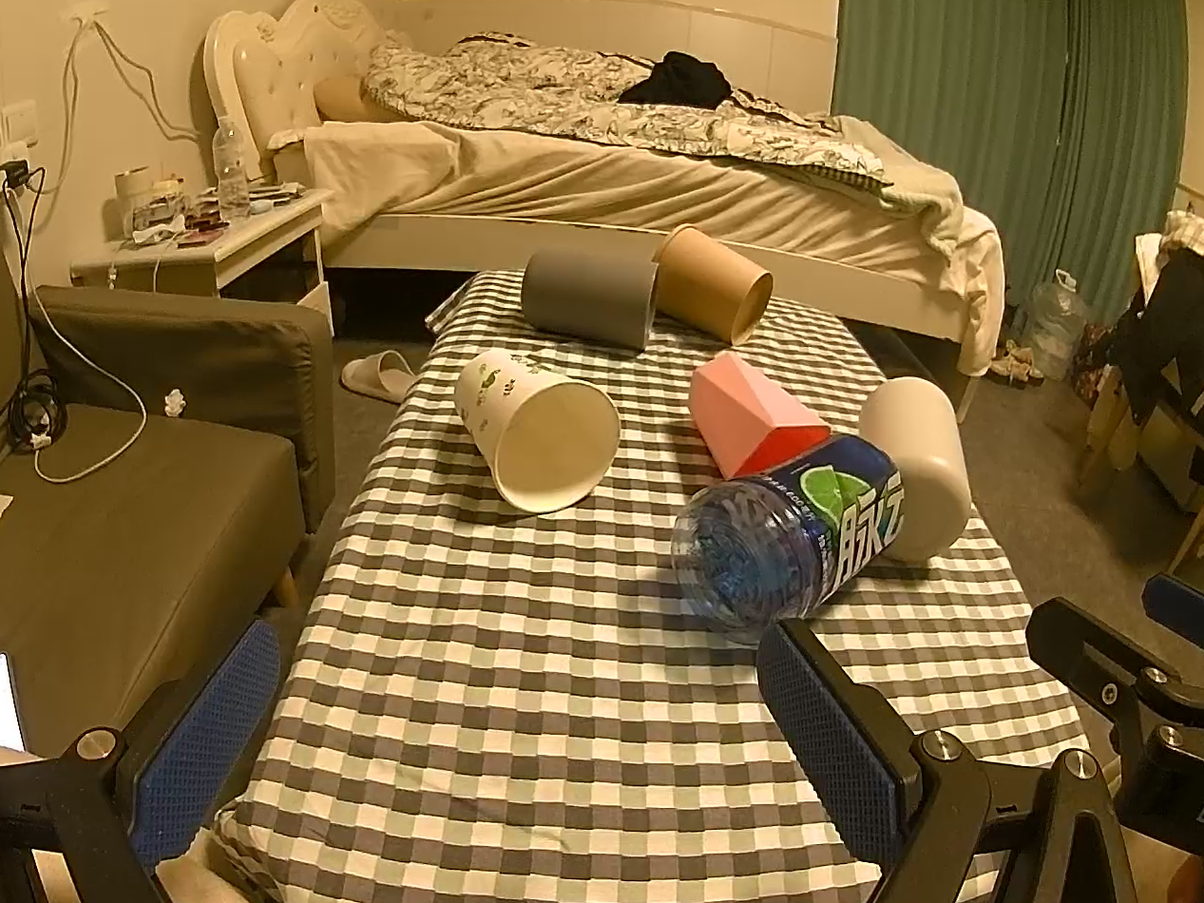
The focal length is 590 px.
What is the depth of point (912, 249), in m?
1.154
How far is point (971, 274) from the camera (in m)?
1.134
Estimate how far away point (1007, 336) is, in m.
1.895
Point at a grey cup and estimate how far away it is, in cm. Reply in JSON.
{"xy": [591, 298], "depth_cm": 43.3}
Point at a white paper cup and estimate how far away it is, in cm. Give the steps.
Location: (533, 426)
Edge pixels: (501, 497), (554, 372)
Size in the image = √((554 - 501)² + (497 - 372)²) = 136 px
Real size ≈ 6.9 cm
Depth = focal length × real size / size in the image = 590 × 6.9 / 136 = 29.9 cm
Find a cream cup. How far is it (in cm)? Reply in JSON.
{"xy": [919, 465], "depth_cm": 24.6}
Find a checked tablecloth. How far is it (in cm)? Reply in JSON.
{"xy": [539, 707], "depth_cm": 21.2}
